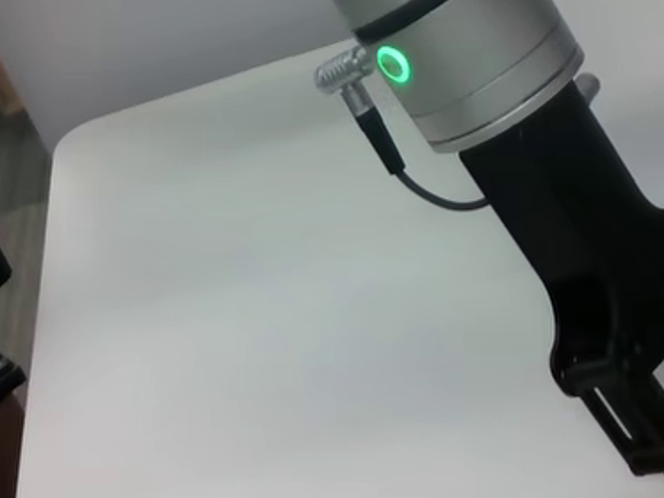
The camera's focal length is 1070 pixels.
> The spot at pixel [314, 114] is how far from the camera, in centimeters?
The spot at pixel [314, 114] sits about 63.2 cm away.
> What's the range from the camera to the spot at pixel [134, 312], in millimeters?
Roughly 538 mm from the viewpoint.
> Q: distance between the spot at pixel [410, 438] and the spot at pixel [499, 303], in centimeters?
That's roughly 7.9 cm.
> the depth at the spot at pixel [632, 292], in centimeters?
It's about 32.1 cm away.
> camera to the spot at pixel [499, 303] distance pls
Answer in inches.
18.6 in or so.
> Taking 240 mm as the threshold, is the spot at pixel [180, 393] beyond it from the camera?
Yes.
